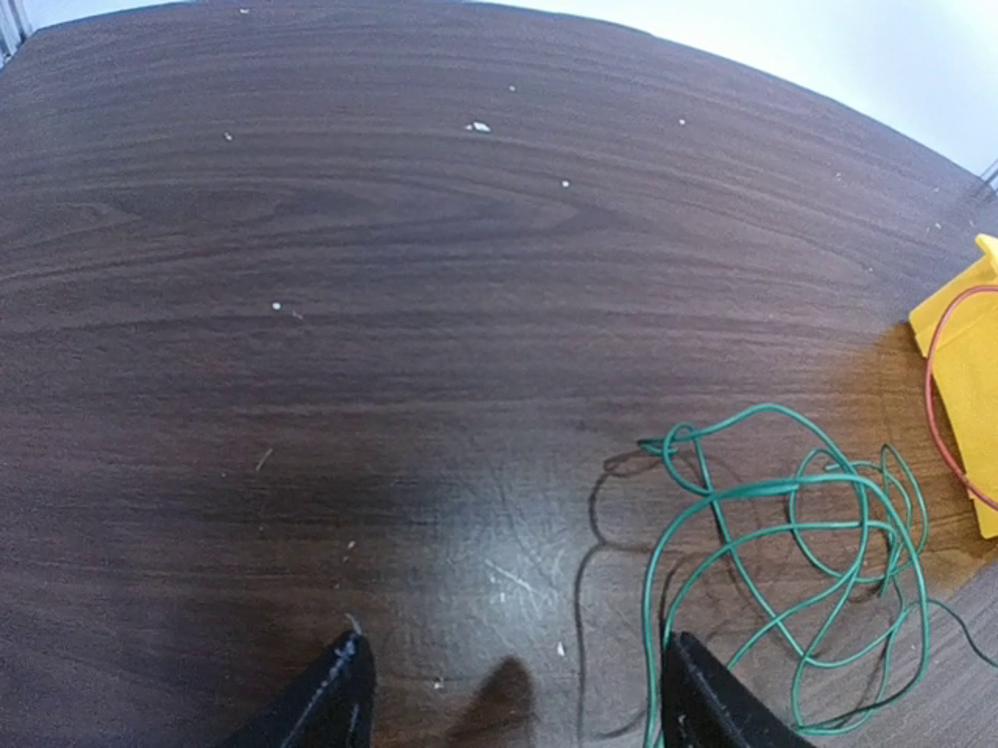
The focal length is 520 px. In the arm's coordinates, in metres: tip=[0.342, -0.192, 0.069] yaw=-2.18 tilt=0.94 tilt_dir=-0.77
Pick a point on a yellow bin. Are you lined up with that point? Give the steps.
Yellow bin: pixel (964, 366)
Spot straight below the gripper: (475, 657)
Gap right in the picture ≈ 0.265 m
Gap up in the picture ≈ 0.123 m
Picture right, in the arm's axes = (cos(yaw), sin(yaw)) = (cos(-2.18), sin(-2.18)) = (-0.572, -0.820)
Picture up, in the arm's axes = (-sin(yaw), cos(yaw)) = (0.820, -0.572)
Move = gap right * picture right + gap up * picture up = 0.265 * (-0.572, -0.820) + 0.123 * (0.820, -0.572) = (-0.051, -0.288) m
Goal = tip + move = (0.342, -0.192) + (-0.051, -0.288) = (0.291, -0.480) m
Length of the move = sqrt((-0.051)^2 + (-0.288)^2) = 0.292 m
Lined up (within 0.02 m)? 0.292 >= 0.02, so no
